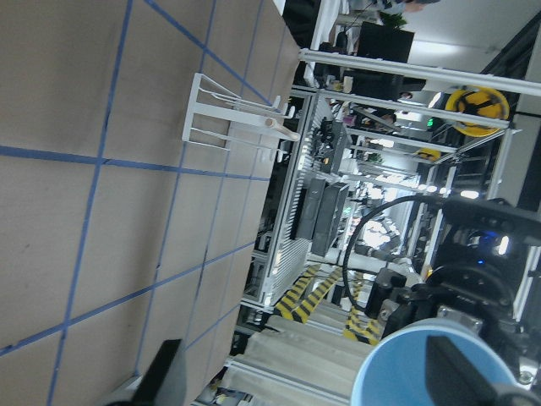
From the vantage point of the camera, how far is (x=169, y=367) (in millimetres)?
125

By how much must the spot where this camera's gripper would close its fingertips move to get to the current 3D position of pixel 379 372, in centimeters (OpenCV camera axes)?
(5.0, 4.1, 6.9)

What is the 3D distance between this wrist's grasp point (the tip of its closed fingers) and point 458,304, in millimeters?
192

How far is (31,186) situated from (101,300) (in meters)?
0.257

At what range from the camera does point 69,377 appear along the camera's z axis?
60.1 centimetres

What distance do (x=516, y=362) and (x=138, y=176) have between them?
574 millimetres

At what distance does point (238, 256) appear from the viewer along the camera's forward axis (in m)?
1.329

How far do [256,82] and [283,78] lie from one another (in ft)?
0.870

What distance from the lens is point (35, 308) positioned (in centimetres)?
50.1

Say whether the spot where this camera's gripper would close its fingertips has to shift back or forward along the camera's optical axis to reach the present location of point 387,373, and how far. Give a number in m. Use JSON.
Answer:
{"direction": "forward", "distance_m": 0.070}

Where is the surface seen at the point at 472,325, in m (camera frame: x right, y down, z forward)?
(0.139, 0.084, 0.273)

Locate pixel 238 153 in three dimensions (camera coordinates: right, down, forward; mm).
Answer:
(-94, -141, 1086)

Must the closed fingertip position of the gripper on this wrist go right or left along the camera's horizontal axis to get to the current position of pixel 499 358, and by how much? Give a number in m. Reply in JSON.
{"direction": "right", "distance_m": 0.105}

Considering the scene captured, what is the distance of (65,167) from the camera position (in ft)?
1.620

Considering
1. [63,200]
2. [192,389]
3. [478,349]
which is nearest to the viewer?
[478,349]

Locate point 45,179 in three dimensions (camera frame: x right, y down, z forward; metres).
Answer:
(-0.272, -0.030, 0.468)

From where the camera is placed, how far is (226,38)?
843 millimetres

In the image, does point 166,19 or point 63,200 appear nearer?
point 63,200

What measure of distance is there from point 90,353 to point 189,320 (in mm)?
401

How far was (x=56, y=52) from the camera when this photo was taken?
439 millimetres

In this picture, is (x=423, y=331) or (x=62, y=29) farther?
(x=62, y=29)

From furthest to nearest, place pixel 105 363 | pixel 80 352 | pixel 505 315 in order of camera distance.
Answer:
pixel 105 363 → pixel 80 352 → pixel 505 315

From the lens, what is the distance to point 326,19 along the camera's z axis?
204.1 centimetres

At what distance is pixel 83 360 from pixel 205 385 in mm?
774

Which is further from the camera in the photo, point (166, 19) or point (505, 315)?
point (166, 19)

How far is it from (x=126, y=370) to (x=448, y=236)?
0.676m

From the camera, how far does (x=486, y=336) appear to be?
0.274 meters
